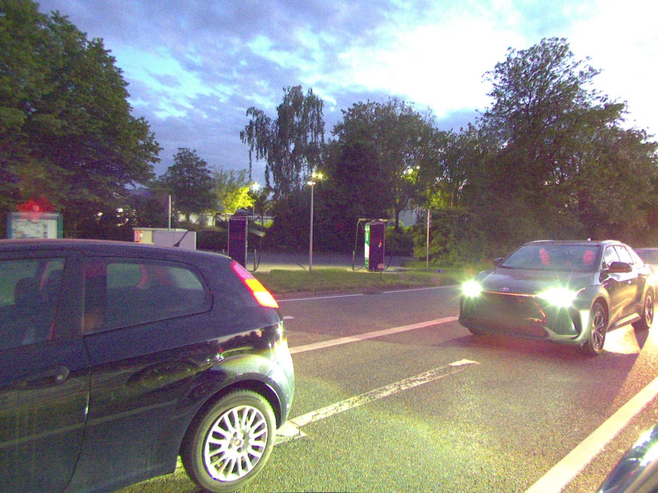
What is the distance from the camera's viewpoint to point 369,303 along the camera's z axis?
33.0ft

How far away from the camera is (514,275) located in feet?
20.6

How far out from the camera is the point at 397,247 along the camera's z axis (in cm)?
3918

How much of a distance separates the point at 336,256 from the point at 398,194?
11866mm

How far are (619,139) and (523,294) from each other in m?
39.0

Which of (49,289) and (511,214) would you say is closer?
(49,289)

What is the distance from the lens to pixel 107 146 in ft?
63.6

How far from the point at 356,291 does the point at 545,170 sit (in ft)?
90.4

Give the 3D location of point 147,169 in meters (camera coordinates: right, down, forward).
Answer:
(-10.27, -4.17, 22.80)

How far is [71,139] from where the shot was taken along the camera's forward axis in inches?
839

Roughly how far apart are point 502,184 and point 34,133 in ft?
103

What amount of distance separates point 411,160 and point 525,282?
39.5 m

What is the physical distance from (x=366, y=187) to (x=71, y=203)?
2349 cm

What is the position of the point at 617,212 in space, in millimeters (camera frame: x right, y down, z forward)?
(24514, -2791, 35274)

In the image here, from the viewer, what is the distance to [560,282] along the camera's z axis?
18.6ft

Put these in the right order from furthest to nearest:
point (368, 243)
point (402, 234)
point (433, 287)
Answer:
point (402, 234)
point (368, 243)
point (433, 287)

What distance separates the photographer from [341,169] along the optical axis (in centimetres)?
3775

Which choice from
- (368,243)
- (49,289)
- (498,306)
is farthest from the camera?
(368,243)

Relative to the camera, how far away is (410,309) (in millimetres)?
9408

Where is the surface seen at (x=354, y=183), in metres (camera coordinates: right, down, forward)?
(2.25, -5.39, 36.56)

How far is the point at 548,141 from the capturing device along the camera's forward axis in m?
32.2

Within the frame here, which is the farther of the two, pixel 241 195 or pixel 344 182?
pixel 241 195

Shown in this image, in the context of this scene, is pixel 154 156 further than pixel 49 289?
Yes
